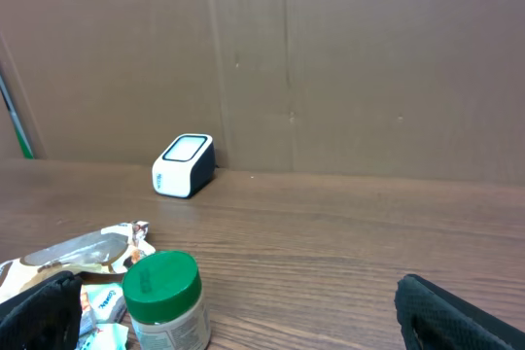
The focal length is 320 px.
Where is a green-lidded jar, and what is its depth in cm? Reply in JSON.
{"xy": [163, 293], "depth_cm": 25.4}
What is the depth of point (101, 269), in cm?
34.9
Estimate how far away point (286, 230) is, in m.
0.47
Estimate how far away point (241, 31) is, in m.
0.58
